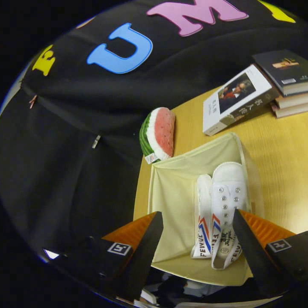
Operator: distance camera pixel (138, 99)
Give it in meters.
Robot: 0.804 m
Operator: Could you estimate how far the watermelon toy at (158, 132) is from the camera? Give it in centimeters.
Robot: 55.4 cm
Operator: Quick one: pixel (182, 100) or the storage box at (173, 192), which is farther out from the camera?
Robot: pixel (182, 100)
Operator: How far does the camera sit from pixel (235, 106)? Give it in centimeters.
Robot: 31.3 cm
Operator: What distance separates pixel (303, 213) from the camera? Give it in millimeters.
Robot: 136 mm
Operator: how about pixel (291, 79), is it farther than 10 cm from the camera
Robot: yes
